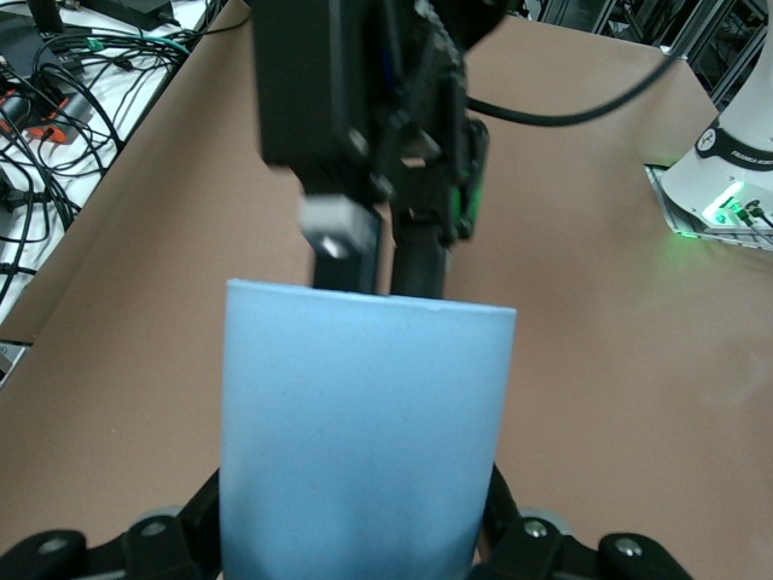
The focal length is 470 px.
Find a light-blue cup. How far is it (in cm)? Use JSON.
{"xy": [364, 399], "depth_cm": 10.7}
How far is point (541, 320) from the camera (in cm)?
65.0
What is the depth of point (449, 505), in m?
0.118
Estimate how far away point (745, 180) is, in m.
0.744
